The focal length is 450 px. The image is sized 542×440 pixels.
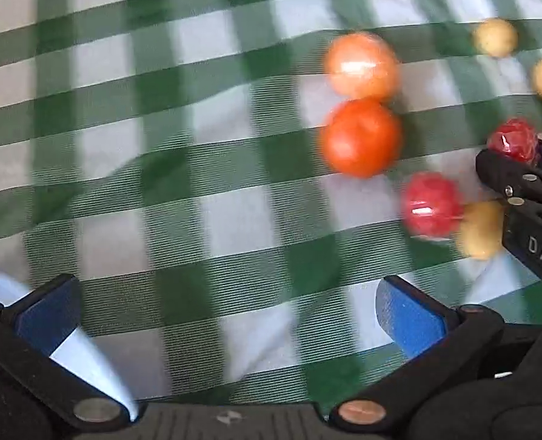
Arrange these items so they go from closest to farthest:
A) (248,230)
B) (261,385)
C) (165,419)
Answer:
1. (165,419)
2. (261,385)
3. (248,230)

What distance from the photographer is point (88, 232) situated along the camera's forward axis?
206mm

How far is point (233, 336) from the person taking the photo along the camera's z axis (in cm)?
19.6

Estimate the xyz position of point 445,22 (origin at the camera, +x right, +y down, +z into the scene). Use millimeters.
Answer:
(115, -123, 255)

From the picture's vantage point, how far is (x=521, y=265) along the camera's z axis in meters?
0.213

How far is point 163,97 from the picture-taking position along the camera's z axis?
0.230m

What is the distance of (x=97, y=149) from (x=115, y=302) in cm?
8.0

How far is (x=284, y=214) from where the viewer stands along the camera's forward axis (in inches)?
8.49

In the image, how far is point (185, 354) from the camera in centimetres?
19.2

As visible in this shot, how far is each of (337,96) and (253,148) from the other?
0.182ft

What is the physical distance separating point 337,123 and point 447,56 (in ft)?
0.335

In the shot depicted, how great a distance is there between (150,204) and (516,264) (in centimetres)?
19.1

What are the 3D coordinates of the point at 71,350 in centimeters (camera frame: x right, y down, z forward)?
(-8.0, 5.5, 16.7)

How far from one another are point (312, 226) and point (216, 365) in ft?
0.256

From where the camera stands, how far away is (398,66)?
0.245 meters

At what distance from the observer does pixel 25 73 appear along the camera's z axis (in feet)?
0.749

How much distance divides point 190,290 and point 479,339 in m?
0.141

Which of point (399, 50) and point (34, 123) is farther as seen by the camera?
point (399, 50)

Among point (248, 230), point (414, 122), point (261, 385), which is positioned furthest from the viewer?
point (414, 122)

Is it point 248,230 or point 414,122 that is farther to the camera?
point 414,122

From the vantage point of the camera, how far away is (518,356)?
0.294 feet

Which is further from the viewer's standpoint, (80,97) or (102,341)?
(80,97)

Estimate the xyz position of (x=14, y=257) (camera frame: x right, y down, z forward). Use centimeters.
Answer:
(-12.5, 2.1, 19.7)
